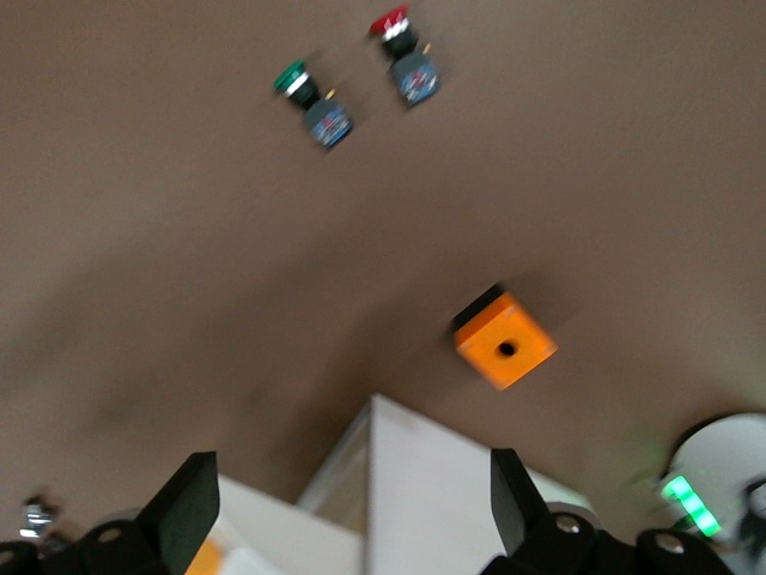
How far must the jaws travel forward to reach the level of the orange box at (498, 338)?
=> Close to 329 mm.
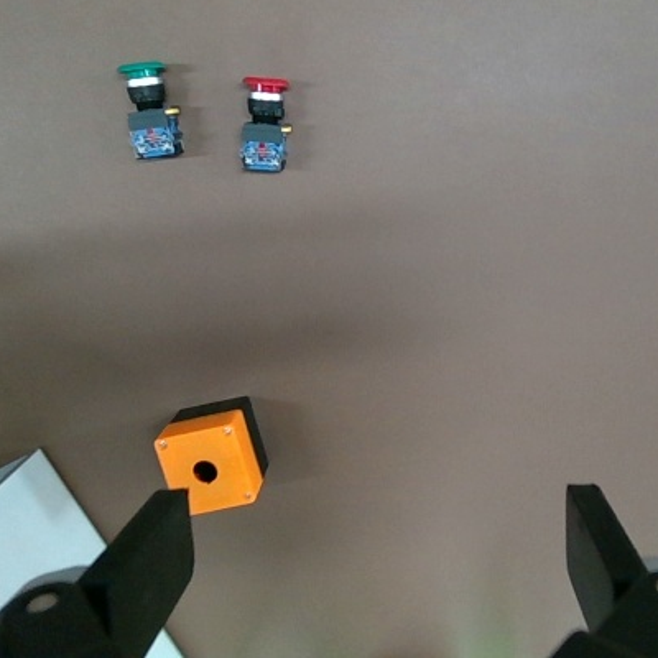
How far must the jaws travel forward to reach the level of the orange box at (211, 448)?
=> Close to 383 mm.
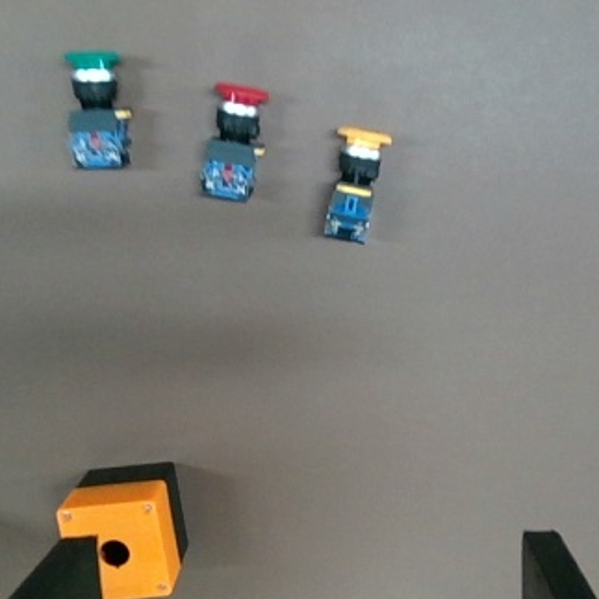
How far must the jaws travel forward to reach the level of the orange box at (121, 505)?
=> Close to 339 mm.
